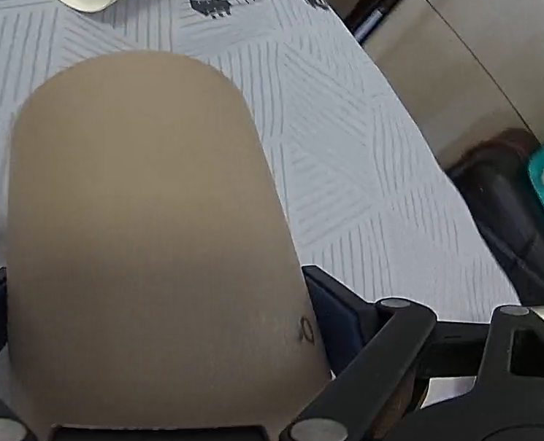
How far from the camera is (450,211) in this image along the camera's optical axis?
0.966ft

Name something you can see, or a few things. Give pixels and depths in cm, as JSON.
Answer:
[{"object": "tan metal cup", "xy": [146, 228], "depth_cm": 10.7}]

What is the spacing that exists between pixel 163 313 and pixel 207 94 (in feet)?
0.19

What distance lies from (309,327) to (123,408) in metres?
0.04

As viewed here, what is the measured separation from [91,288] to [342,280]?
149 mm

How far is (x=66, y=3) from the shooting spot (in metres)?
0.21

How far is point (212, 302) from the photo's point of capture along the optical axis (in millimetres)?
105

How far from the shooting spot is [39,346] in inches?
3.83

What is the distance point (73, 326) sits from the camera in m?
0.10

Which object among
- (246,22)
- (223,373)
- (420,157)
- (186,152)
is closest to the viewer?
(223,373)

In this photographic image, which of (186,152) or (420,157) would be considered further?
(420,157)

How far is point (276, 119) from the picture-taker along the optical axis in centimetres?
25.0

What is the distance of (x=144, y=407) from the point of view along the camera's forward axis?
0.09 meters

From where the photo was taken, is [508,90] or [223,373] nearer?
[223,373]

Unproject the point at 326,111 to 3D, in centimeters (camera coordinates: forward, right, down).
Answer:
(27.1, 2.8, -5.4)

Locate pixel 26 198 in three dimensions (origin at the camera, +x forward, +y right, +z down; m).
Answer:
(0.110, -0.053, -0.004)

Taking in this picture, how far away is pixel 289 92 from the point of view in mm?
262
